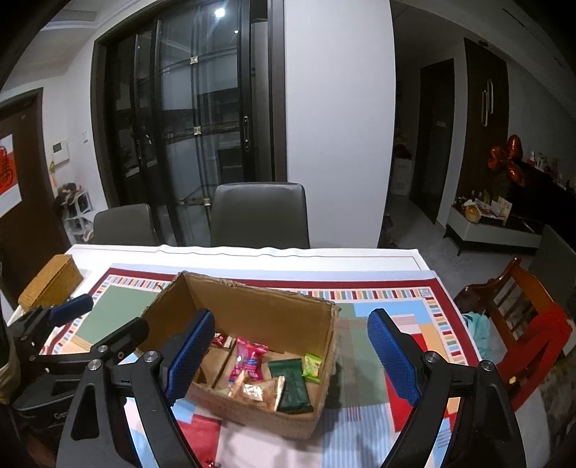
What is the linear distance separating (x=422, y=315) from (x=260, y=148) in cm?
122.2

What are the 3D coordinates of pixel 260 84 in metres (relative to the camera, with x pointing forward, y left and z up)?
(1.032, 0.180, 0.957)

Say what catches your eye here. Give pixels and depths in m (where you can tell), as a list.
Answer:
- red wooden chair (521,320)
- dark green packet (291,387): 0.280 m

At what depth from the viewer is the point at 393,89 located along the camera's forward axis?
34.57 inches

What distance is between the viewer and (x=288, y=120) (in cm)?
105.1

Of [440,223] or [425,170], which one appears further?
[425,170]

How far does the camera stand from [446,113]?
176.5 cm

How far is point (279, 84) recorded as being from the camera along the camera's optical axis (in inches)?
36.98

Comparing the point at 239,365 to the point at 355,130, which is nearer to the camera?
the point at 239,365

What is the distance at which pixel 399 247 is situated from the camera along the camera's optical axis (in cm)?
193.8

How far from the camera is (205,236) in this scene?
65.57 inches

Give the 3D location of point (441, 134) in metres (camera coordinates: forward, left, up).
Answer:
(2.011, -1.845, 1.398)

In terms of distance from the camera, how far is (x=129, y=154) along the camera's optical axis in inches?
59.10

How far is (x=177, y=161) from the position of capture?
1.334 meters

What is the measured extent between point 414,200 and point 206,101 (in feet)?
10.055

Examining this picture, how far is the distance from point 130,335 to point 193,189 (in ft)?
5.058

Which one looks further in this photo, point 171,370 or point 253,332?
point 253,332

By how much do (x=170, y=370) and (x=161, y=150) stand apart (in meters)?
1.659
